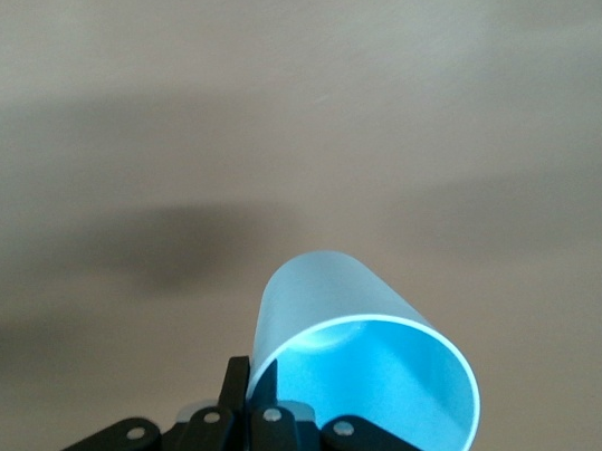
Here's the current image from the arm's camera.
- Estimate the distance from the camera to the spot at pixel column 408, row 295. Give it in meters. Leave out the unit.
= 0.391
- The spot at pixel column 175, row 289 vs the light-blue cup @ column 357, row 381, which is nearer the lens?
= light-blue cup @ column 357, row 381
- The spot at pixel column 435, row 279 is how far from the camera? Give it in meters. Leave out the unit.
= 0.389
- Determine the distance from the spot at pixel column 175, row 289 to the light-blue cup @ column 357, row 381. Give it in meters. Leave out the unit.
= 0.223
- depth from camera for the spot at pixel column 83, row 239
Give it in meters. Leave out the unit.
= 0.351
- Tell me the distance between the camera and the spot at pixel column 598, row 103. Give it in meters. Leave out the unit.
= 0.348
